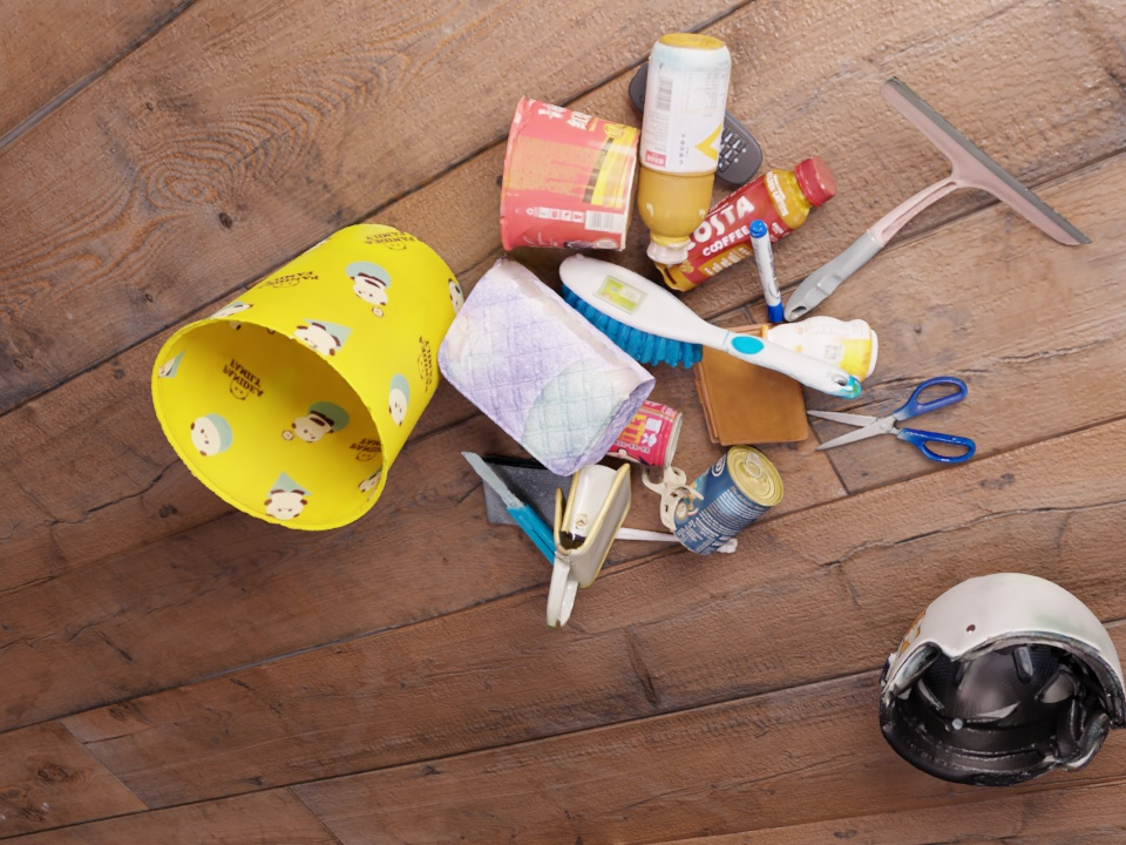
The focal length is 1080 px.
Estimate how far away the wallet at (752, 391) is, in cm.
109.3
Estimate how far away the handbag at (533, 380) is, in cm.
104.5
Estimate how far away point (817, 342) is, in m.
0.99
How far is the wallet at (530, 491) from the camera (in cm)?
126.5
